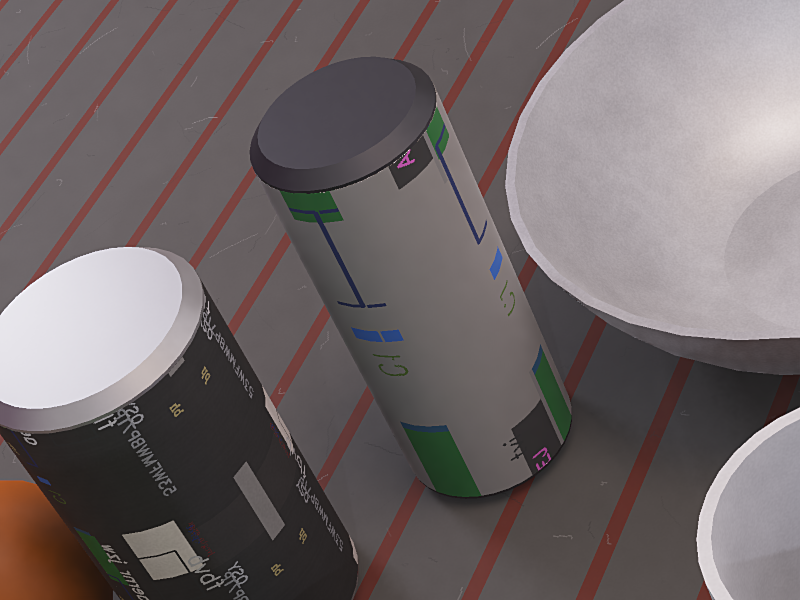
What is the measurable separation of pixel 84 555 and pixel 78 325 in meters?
0.090

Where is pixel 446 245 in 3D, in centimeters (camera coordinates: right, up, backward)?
(1.2, 1.5, -51.8)

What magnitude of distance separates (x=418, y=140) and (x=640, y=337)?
0.294ft

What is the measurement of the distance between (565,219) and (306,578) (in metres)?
0.141

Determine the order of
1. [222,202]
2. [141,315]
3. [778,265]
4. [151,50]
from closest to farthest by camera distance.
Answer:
[141,315]
[778,265]
[222,202]
[151,50]

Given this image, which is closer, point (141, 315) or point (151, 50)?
point (141, 315)

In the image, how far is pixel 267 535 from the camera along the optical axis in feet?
1.735

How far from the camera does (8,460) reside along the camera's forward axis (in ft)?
2.208

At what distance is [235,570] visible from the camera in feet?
1.729

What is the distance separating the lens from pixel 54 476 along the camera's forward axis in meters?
0.502

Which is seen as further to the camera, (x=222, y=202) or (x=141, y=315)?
(x=222, y=202)

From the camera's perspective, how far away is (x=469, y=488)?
0.575 metres

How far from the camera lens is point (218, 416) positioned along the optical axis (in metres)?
0.504

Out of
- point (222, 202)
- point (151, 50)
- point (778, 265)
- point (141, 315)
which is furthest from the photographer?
point (151, 50)

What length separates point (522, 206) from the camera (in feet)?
1.907

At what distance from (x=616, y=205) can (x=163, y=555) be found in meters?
0.194

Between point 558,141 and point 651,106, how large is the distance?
41 millimetres

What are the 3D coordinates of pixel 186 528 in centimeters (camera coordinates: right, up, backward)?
(-5.6, -6.0, -51.3)

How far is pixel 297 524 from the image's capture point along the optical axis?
1.767ft

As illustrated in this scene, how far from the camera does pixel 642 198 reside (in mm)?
625

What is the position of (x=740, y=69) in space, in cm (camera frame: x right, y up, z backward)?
(11.3, 7.6, -64.2)

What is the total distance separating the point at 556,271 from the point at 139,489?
0.136 m

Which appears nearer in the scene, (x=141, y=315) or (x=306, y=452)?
(x=141, y=315)
